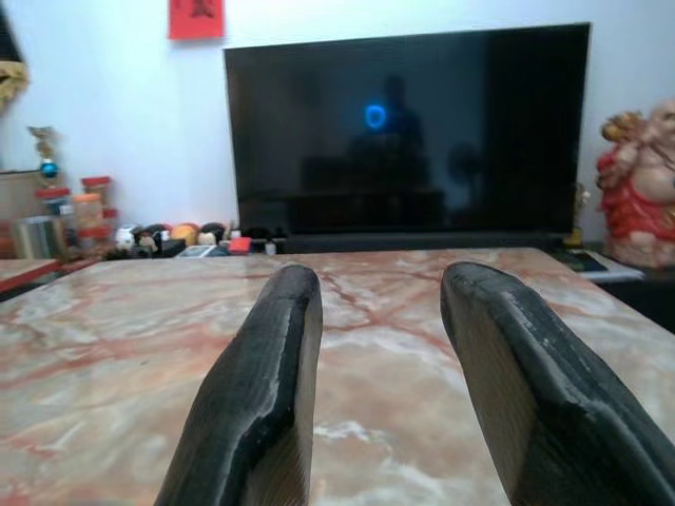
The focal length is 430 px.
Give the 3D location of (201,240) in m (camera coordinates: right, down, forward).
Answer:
(-0.465, -0.020, 1.488)

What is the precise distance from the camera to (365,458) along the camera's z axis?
0.277 m

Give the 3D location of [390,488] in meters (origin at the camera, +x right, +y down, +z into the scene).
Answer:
(0.034, 0.145, 0.251)

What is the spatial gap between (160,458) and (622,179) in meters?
1.351

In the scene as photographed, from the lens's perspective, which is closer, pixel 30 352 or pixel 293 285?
pixel 293 285

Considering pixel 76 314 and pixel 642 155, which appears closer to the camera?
pixel 76 314

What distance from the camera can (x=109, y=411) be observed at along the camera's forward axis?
347 mm

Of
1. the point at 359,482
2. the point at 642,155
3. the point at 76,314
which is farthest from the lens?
the point at 642,155

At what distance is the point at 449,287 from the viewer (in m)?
0.097

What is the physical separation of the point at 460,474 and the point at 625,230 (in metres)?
1.240

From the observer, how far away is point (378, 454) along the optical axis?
0.280m

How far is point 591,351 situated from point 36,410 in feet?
1.410

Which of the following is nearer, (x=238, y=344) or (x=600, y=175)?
(x=238, y=344)

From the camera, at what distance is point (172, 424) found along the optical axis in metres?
0.326

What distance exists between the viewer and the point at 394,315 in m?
0.508

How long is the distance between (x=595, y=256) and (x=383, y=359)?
1038mm

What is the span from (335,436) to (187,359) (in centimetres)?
19.9

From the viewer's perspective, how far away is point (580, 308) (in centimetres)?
50.2

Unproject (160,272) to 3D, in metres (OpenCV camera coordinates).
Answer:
(-0.330, 0.050, 0.806)

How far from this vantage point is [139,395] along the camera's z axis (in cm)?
36.9

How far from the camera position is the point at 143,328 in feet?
1.693

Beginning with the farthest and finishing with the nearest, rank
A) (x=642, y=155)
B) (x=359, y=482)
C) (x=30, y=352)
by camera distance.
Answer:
(x=642, y=155)
(x=30, y=352)
(x=359, y=482)

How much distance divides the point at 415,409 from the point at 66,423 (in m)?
0.277
